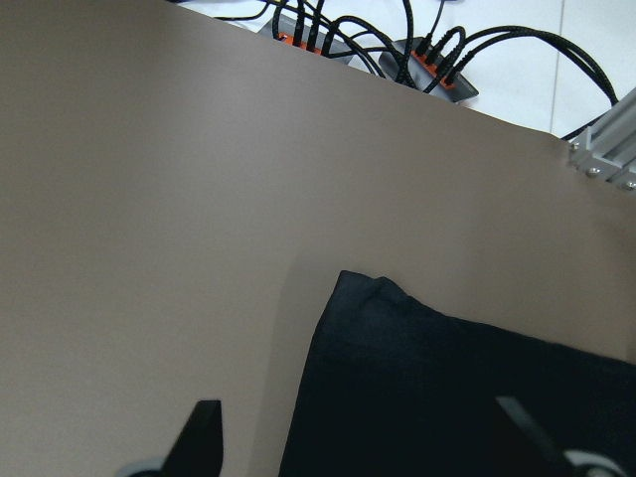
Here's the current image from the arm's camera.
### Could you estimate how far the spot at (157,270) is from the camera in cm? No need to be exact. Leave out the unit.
30

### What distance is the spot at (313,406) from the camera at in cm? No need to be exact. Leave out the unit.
28

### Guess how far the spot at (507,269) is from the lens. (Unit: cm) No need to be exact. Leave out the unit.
35

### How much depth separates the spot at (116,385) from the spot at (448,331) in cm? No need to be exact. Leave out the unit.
5

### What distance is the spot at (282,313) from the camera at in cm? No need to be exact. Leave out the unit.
31

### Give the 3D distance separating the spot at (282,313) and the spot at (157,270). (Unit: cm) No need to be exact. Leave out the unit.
9

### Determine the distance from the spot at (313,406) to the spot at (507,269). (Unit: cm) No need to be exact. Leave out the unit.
18

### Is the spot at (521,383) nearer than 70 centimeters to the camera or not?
yes

